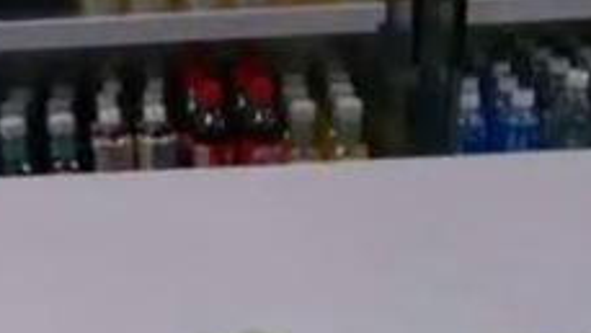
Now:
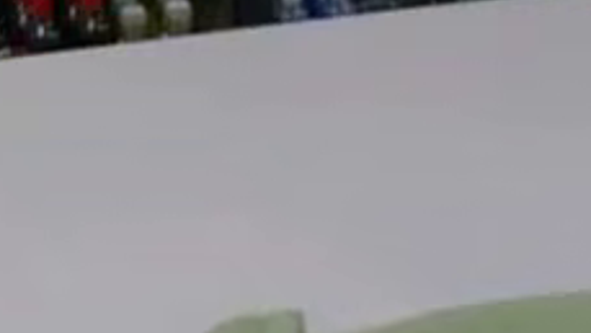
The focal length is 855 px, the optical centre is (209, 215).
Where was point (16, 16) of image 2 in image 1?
[186, 103]
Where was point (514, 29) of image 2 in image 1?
out of view
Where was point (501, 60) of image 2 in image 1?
out of view
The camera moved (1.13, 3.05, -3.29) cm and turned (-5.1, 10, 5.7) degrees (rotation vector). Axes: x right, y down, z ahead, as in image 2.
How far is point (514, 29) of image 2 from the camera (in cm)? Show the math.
Match in image 1: out of view, so can't triangulate
Depth ≈ 55.9 cm
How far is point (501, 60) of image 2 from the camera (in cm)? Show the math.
Match in image 1: out of view, so can't triangulate
Depth ≈ 52.5 cm
